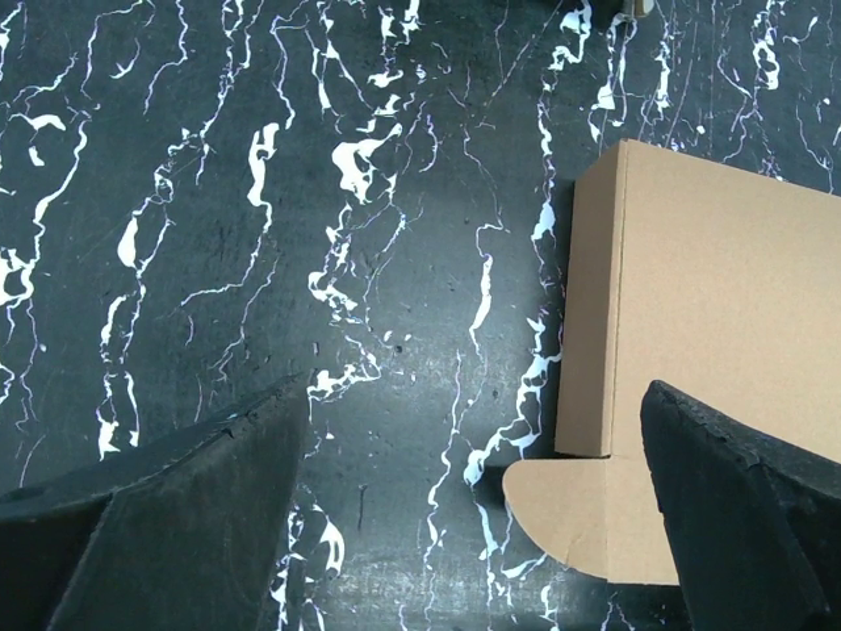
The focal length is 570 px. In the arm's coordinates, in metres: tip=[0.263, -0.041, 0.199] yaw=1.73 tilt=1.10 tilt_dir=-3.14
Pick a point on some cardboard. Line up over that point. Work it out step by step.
Cardboard: at (761, 289)
Where the gripper would land: (381, 413)
Gap right in the picture ≈ 0.213 m
Gap up in the picture ≈ 0.073 m
Picture right, in the arm's axes = (cos(yaw), sin(yaw)) = (cos(1.73), sin(1.73)) = (-0.159, 0.987)
Picture up, in the arm's axes = (-sin(yaw), cos(yaw)) = (-0.987, -0.159)
Move = gap right * picture right + gap up * picture up = 0.213 * (-0.159, 0.987) + 0.073 * (-0.987, -0.159) = (-0.106, 0.199) m
Target = tip + move = (0.263, -0.041) + (-0.106, 0.199) = (0.157, 0.158) m
Distance to move = sqrt((-0.106)^2 + 0.199^2) = 0.225 m
Lined up already (within 0.02 m)? 0.225 >= 0.02, so no
